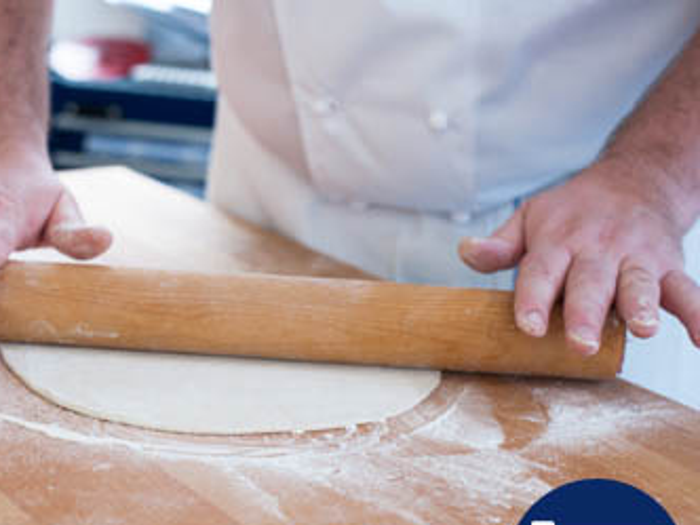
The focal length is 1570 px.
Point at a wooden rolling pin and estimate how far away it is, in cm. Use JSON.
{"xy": [222, 319], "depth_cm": 91.5}
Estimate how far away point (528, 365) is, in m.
0.92
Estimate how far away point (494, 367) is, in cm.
92.0
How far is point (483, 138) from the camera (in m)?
1.05
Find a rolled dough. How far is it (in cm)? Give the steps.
Location: (216, 391)
Endpoints: (5, 361), (422, 399)
Span in the image = sqrt((422 - 5)^2 + (399 - 361)^2) = 419 px
Real span ≈ 24.0 cm
Depth = focal length * real span / span in the image = 1570 * 24.0 / 419 = 89.9 cm
